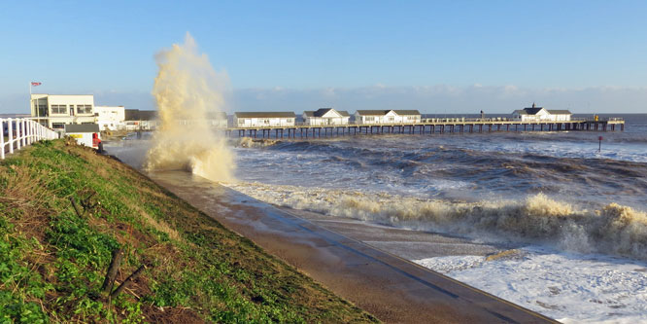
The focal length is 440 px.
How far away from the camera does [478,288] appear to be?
9.65 metres

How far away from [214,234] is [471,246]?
7680mm

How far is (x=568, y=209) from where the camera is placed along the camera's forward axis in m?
15.5

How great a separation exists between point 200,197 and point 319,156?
27114 mm

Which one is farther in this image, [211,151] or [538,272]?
[211,151]

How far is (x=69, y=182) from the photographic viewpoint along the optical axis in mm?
8984

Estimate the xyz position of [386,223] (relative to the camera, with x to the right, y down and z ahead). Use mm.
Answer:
(2335, 2280, 16312)

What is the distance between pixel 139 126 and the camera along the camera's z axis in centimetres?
7819

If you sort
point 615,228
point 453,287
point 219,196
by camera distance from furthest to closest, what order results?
point 219,196
point 615,228
point 453,287

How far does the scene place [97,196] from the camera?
9.20 meters

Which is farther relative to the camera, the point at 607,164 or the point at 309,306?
the point at 607,164

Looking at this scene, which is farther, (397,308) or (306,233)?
(306,233)

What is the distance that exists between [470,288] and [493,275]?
141 cm

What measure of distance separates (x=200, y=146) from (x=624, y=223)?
27.4 meters

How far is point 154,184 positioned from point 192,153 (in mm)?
11547

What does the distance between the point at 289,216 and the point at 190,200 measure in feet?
16.9

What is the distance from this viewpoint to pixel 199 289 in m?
6.22

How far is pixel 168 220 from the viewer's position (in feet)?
39.9

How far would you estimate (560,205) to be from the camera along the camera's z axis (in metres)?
15.7

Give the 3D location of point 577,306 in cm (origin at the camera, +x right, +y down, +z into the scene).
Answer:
(512, 290, 882)

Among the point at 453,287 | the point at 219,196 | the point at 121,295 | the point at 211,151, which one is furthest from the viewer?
the point at 211,151

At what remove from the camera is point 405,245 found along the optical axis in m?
13.2

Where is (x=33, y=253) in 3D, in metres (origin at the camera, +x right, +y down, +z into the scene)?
(-3.24, 1.02, 4.89)
